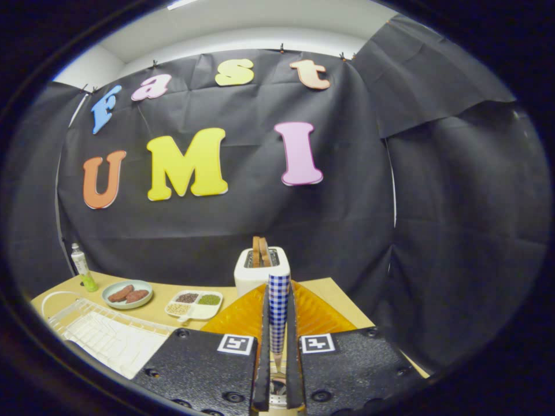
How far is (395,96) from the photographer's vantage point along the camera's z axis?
526 millimetres

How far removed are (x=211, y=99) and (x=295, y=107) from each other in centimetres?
36.9

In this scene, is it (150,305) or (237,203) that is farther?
(237,203)

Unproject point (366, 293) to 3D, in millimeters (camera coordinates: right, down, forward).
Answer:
(411, 450, 704)

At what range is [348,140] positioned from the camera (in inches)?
27.82

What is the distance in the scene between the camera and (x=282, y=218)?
68.2 centimetres

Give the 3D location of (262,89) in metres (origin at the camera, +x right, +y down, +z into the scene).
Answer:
(-0.070, -0.616, 0.671)

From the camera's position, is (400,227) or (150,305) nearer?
(150,305)

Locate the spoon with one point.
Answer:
[278,309]

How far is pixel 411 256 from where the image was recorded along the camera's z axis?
1.877 ft

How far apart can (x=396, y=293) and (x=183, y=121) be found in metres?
1.258

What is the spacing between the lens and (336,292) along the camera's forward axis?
494 mm

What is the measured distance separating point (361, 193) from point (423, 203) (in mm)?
268

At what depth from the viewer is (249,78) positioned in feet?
2.165

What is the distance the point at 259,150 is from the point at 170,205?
0.417 meters

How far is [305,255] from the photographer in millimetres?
691

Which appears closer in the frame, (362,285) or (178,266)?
(178,266)

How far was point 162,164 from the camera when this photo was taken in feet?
2.034
